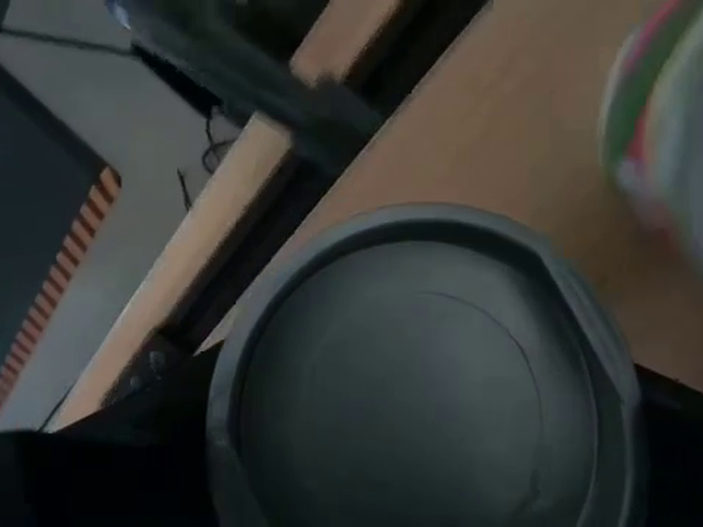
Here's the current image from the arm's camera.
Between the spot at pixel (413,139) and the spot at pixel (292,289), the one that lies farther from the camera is the spot at pixel (413,139).
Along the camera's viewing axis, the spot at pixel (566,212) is 111mm out.
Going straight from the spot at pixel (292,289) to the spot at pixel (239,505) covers 35mm.
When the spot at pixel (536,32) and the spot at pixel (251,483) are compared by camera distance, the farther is the spot at pixel (536,32).
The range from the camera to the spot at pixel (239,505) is 73mm.
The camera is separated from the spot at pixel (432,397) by 78mm.
